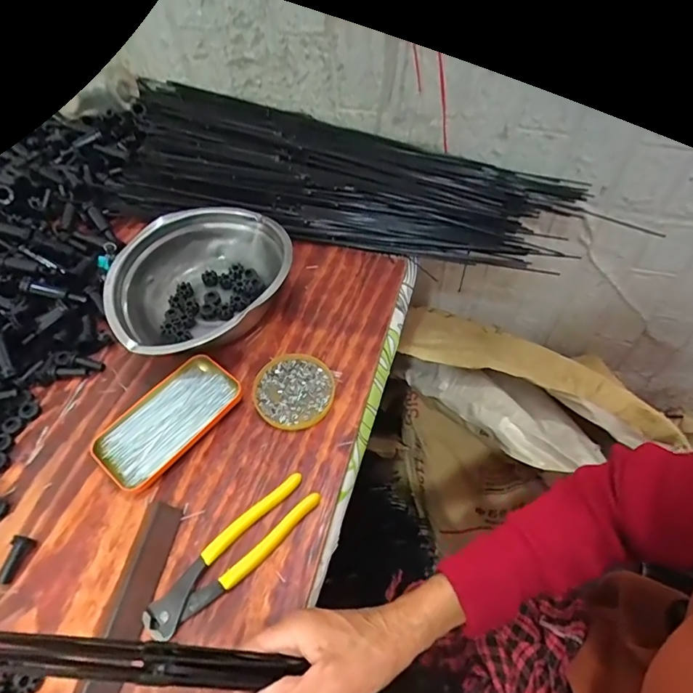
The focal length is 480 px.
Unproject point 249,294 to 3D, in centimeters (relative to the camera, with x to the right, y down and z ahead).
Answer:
(-11.7, -6.2, 57.4)

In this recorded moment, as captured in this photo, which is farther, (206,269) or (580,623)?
(206,269)

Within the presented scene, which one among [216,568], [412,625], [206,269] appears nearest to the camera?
[412,625]

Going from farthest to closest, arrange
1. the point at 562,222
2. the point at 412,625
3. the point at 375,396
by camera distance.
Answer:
1. the point at 562,222
2. the point at 375,396
3. the point at 412,625

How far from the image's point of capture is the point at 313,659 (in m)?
0.33

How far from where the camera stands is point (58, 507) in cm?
44.5

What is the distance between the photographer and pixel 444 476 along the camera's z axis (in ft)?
3.33

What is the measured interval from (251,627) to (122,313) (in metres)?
0.34

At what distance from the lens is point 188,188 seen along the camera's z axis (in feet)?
2.22

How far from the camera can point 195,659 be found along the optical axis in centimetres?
30.3

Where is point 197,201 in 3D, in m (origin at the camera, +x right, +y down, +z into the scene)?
(-0.208, -0.202, 0.664)

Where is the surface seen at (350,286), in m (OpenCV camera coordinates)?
(0.005, -0.074, 0.589)

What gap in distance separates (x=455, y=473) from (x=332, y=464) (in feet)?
2.04

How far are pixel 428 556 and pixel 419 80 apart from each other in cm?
95.2

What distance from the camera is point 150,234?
0.55 m

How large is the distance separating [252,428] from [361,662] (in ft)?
0.76

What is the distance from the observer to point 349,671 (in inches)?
12.69

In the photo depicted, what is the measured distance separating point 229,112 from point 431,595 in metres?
0.72

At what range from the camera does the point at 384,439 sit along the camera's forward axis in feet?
3.49

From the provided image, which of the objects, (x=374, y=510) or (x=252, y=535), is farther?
(x=374, y=510)

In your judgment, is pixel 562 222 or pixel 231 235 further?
pixel 562 222

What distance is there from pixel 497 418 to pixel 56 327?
574mm

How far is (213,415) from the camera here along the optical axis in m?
0.49
